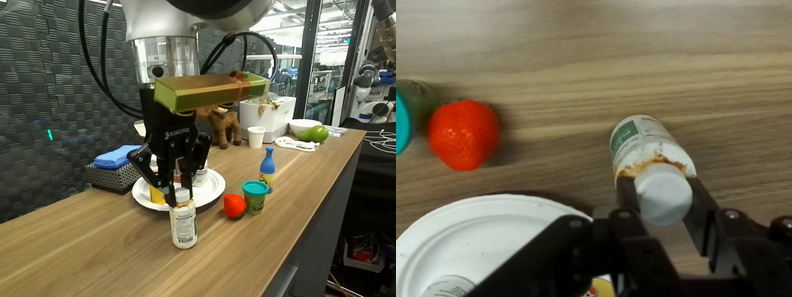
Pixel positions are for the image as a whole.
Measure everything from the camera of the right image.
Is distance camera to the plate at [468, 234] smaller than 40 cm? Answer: yes
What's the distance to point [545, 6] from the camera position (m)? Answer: About 0.222 m from the camera.
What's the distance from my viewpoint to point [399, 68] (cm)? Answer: I'd estimate 23.4 cm.
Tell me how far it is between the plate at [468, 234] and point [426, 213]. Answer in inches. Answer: About 1.4 in, straight-line.
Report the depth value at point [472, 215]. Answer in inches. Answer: About 9.4 in.
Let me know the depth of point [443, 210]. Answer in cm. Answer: Point [443, 210] sits about 24.0 cm away.
